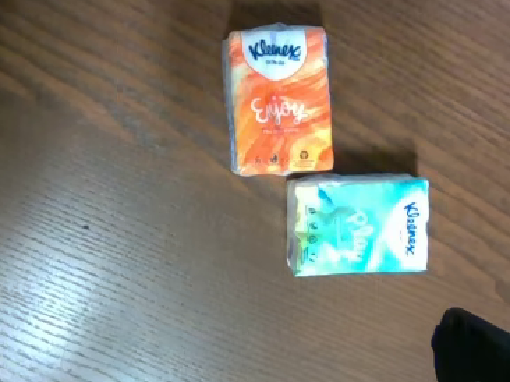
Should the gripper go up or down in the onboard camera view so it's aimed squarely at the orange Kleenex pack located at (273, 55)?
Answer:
up
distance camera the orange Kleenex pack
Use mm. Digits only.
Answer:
229
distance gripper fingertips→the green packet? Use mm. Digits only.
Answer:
163
